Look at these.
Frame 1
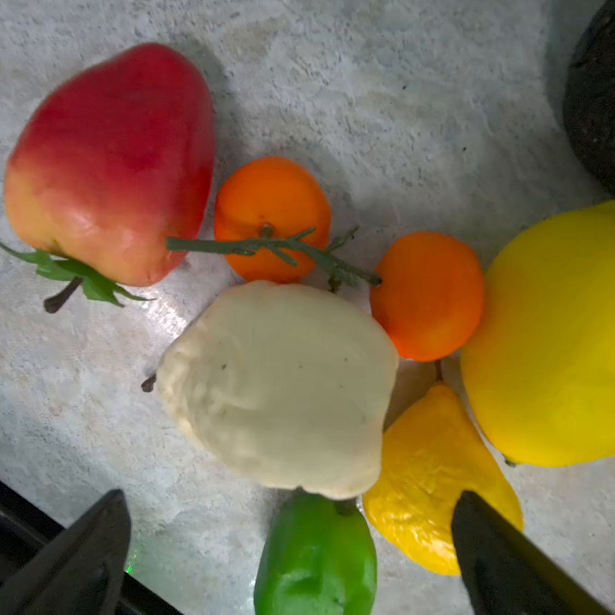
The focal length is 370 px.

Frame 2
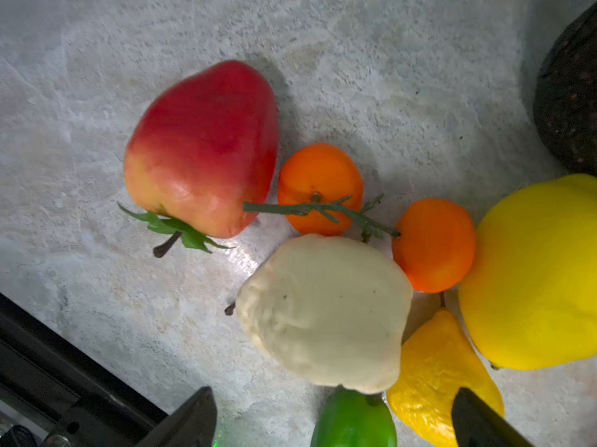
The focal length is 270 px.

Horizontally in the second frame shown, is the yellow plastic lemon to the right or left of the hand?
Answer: Right.
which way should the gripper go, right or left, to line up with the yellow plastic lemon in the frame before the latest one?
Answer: Right.
